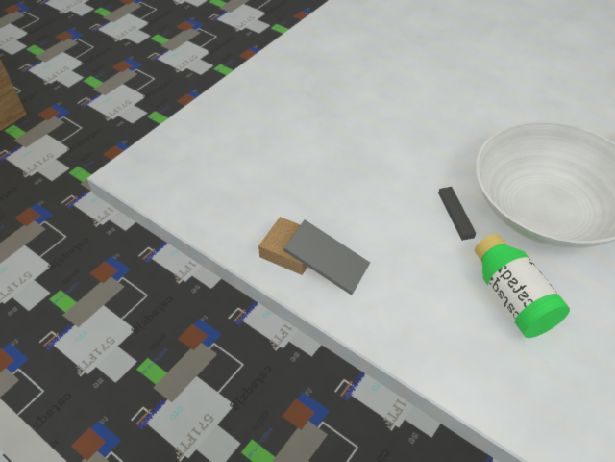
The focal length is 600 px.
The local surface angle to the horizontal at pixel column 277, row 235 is 0 degrees.
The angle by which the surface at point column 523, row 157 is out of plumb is 46 degrees.
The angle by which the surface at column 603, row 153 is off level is 63 degrees.
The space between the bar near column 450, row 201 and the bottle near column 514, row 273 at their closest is 2.6 cm.
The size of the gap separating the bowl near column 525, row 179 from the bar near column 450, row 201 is 2.7 cm.
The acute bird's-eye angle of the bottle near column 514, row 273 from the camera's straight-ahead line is 22 degrees.
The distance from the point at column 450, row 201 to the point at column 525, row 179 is 10.1 cm.
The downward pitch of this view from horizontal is 51 degrees.
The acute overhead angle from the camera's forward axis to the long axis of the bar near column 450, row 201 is 12 degrees.
